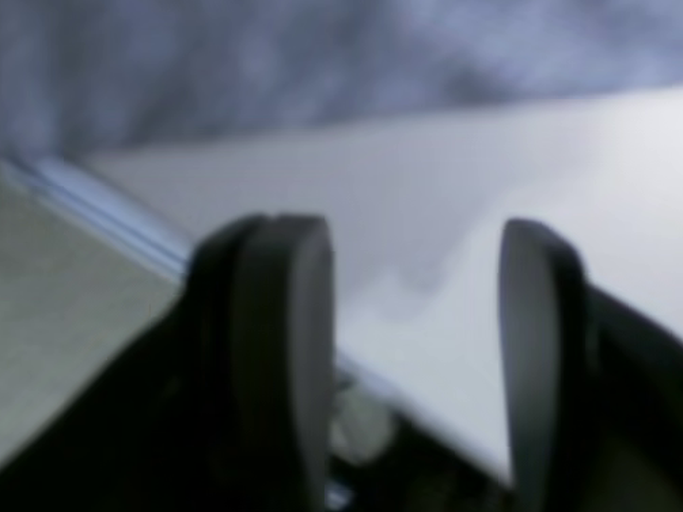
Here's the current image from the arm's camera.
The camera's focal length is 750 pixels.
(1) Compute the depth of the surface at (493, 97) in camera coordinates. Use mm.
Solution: Approx. 196 mm.
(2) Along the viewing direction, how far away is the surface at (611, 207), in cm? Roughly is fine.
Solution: Approx. 20 cm.
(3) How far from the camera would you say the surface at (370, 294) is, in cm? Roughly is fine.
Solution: Approx. 20 cm.
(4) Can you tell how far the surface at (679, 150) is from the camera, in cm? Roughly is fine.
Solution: Approx. 20 cm.
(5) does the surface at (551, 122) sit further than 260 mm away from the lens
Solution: No.
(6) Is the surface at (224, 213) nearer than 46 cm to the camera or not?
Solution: Yes.
